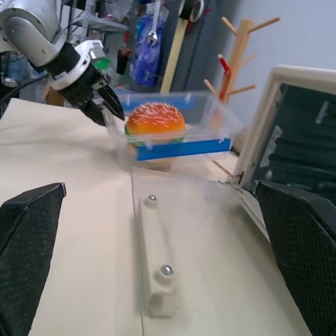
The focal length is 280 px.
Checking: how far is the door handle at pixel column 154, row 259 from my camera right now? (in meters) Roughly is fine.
It's roughly 0.21 meters from the lens.
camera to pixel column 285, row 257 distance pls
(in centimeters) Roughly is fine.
Roughly 9 centimeters.
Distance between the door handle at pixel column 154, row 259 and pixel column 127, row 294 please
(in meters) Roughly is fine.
It comes to 0.03 meters.
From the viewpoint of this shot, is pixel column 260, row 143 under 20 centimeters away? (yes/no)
No
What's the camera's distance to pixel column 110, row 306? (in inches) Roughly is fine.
Looks like 8 inches.
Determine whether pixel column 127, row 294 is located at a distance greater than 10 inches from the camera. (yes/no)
No
